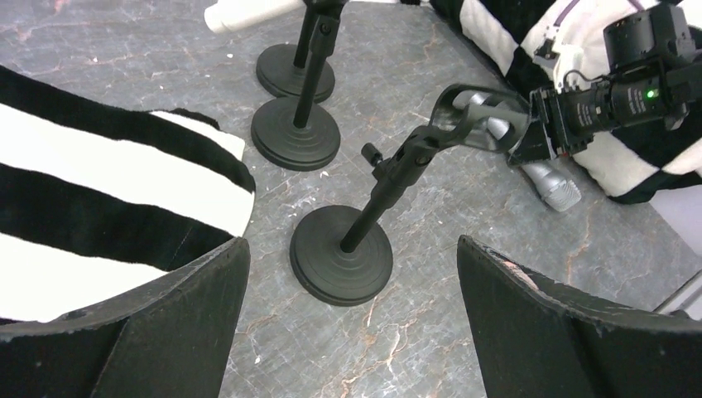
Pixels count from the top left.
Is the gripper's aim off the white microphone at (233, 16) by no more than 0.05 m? no
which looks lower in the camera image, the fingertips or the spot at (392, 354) the spot at (392, 354)
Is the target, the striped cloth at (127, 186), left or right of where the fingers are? left
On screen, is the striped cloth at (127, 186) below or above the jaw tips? above
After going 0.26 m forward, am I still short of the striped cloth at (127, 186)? no
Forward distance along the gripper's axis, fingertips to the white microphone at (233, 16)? 0.268 m
